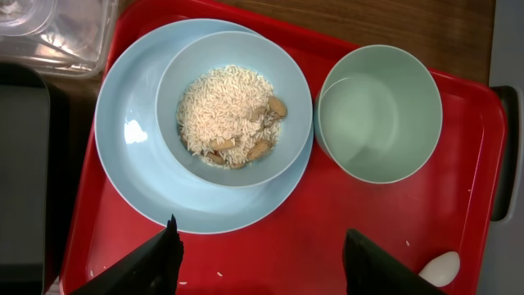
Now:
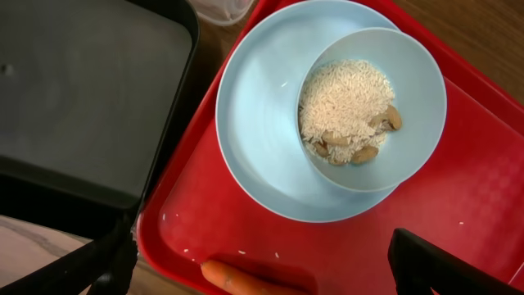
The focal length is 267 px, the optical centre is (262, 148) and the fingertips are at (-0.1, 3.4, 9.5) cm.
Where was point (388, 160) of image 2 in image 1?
[283, 146]
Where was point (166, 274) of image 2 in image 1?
out of view
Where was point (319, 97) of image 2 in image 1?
[196, 111]
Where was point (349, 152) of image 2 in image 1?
[244, 151]
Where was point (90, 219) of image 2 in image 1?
out of view
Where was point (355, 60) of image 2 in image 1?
[222, 67]
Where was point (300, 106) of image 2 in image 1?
[180, 125]
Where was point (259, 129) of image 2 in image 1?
[156, 160]
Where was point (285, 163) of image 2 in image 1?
[191, 183]
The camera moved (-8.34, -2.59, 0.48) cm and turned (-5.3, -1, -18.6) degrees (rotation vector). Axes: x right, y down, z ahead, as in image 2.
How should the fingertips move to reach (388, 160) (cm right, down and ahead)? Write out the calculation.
Match in image 1: (283, 146)
Lens distortion: small
Corrected for the turn = (283, 146) rotated by (5.3, 1, 18.6) degrees = (291, 129)
Disparity in x = 291 − 388 = -97 px
Pixels from centre = 291 − 262 = 29 px
Depth = (focal length × move right − pixels from centre × move ahead) ÷ disparity = (267 × (-8.34) − 29 × 0.48) ÷ (-97) = (-2226.78 − 13.92) ÷ (-97) = -2240.7 ÷ (-97) = 23.1 cm
Right of the camera = (x − centre x) × depth ÷ focal length = (388 − 262) × 23.1 ÷ 267 = 10.9 cm
Down from the camera = (y − centre y) × depth ÷ focal length = (160 − 148) × 23.1 ÷ 267 = 1.0 cm
From the fingertips = (right, down, depth) − fingertips = (10.9, 1.0, 23.1) − (-0.1, 3.4, 9.5) = (11.0, -2.4, 13.6) cm
Would the fingertips close on that exact spot? no
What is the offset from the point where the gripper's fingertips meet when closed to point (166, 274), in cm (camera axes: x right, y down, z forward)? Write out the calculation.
Match in image 1: out of view, so can't triangulate
Depth ≈ 23.3 cm
Right of the camera ≈ -8.5 cm
Down from the camera ≈ 11.2 cm
From the fingertips = (right, down, depth) − fingertips = (-8.5, 11.2, 23.3) − (-0.1, 3.4, 9.5) = (-8.4, 7.8, 13.8) cm
Would the fingertips close on that exact spot? no
